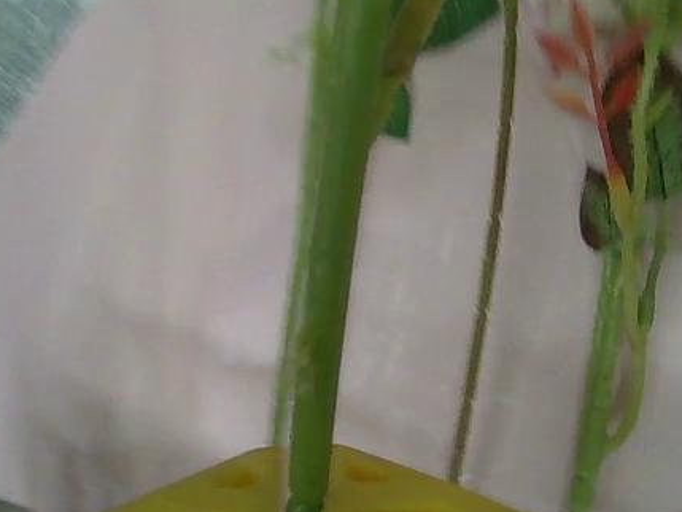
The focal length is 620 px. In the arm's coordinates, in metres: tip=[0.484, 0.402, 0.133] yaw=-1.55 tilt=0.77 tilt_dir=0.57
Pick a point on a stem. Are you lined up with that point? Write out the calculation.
Stem: pixel (463, 434)
Going straight down, the gripper lands at: (457, 415)
Error right in the picture ~ 0.001 m
Error up in the picture ~ -0.006 m
Picture right, in the arm's axes = (cos(yaw), sin(yaw)) = (cos(-1.55), sin(-1.55)) = (0.021, -1.000)
Picture up, in the arm's axes = (-sin(yaw), cos(yaw)) = (1.000, 0.021)
Move = error right * picture right + error up * picture up = 0.001 * (0.021, -1.000) + (-0.006) * (1.000, 0.021) = (-0.006, -0.001) m
New position = tip + move = (0.484, 0.402) + (-0.006, -0.001) = (0.478, 0.401) m
Distance to move = sqrt((-0.006)**2 + (-0.001)**2) = 0.006 m
Lined up (within 0.02 m)? 0.006 < 0.02, so yes
